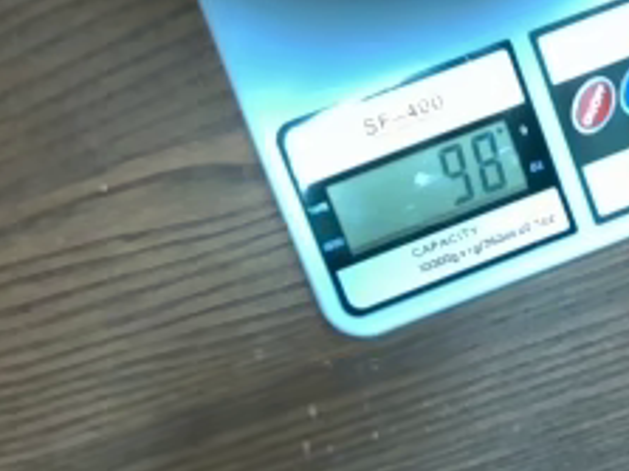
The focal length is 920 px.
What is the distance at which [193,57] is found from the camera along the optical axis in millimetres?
277

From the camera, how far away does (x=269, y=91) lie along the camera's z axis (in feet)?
0.82

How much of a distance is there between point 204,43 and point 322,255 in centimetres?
7.3

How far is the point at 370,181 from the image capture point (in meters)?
0.25

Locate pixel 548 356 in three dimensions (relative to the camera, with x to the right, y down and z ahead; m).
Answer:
(0.069, 0.036, 0.263)

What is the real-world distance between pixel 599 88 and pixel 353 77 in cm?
6.7

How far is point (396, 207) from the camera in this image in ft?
0.83

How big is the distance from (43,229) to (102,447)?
6.5cm

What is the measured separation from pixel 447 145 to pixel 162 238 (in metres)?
0.09

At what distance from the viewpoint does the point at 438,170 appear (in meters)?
0.25

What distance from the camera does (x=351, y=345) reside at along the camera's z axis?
0.27 metres

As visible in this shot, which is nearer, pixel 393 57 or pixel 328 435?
pixel 393 57

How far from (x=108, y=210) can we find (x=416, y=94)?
0.314 ft

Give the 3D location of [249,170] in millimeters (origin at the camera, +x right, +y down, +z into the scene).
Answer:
(-17, -18, 274)

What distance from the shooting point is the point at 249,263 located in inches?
10.75

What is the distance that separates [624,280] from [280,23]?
12.2 centimetres

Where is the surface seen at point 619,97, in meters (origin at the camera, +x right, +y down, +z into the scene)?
(0.084, -0.038, 0.244)

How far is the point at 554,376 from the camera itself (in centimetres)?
26.2

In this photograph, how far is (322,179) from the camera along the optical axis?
0.822 feet

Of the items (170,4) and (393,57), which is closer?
(393,57)

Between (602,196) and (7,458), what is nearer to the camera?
(602,196)
